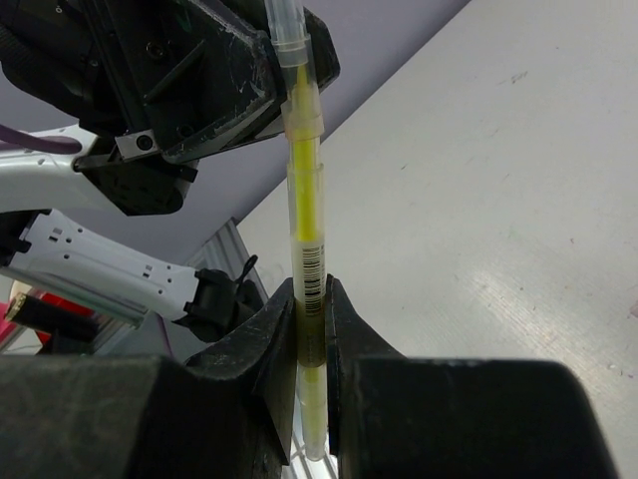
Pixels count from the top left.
The slim yellow pen at pixel <305, 190> — depth? Tell me briefly. Along the camera's viewing axis, the slim yellow pen at pixel <305, 190> is 9.8 centimetres out.
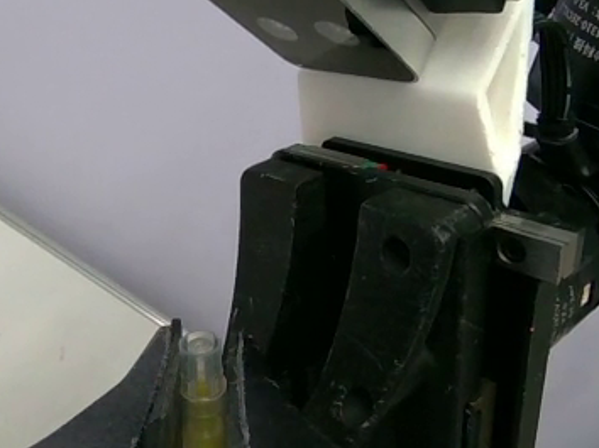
Point <280, 323> — depth? Tell me briefly. Along the camera's viewing axis, point <280, 323> is 15.6 centimetres out.
